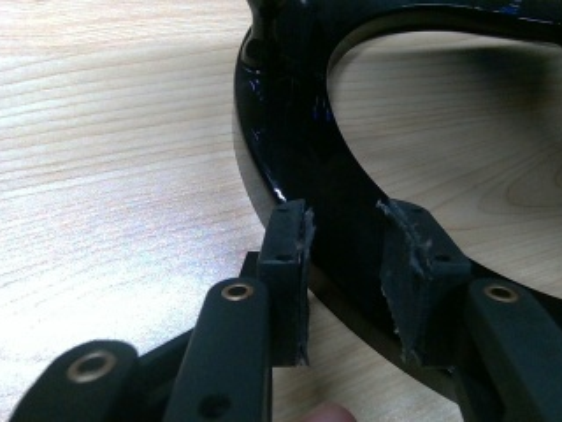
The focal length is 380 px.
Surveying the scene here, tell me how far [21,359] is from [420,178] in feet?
0.461

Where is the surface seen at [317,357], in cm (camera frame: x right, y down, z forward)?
(1.0, 4.1, 10.6)

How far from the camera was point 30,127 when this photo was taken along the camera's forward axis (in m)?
0.147

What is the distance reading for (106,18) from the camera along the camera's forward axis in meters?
0.196

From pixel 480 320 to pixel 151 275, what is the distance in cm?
9.0

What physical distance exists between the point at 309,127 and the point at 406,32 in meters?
0.134

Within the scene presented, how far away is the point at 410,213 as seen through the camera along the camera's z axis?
8.9cm

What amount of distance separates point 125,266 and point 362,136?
105mm

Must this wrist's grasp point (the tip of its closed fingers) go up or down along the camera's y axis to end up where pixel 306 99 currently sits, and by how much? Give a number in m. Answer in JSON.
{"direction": "up", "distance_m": 0.047}

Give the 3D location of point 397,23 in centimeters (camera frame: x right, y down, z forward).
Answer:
(6.6, -10.5, 20.9)

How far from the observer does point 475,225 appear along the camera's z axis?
0.451 ft

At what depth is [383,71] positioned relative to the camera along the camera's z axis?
0.192 m

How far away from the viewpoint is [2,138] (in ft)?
0.467

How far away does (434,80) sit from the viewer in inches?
7.59

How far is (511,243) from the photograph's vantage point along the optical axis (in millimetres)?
134

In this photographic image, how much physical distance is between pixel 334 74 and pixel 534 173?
10.2cm

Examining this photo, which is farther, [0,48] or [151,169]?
[0,48]

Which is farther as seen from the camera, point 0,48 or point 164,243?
point 0,48

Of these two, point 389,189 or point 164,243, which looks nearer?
point 164,243

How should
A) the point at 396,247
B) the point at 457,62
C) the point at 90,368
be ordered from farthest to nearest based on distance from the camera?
the point at 457,62, the point at 396,247, the point at 90,368

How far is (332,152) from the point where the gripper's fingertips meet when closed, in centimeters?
2.7

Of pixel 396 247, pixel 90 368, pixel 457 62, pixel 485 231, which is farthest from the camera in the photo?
pixel 457 62

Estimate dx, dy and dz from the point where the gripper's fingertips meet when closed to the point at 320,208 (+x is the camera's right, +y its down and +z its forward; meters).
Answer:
(-0.008, -0.007, -0.010)

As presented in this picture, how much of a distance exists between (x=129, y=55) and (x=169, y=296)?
123mm

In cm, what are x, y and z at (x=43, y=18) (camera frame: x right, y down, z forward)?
(-11.4, -9.3, 19.0)

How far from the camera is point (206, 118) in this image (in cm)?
15.9

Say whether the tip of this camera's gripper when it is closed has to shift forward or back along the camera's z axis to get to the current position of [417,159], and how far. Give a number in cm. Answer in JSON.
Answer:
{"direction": "forward", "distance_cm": 4.5}
